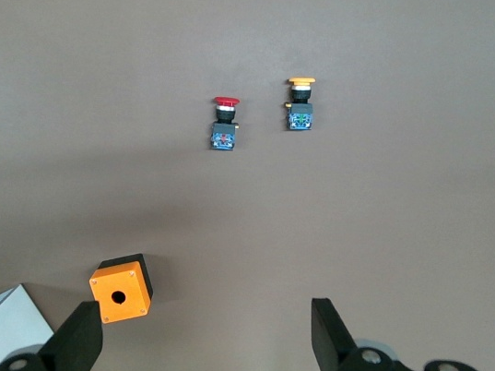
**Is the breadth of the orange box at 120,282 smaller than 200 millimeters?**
Yes.

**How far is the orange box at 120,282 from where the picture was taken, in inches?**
21 inches.

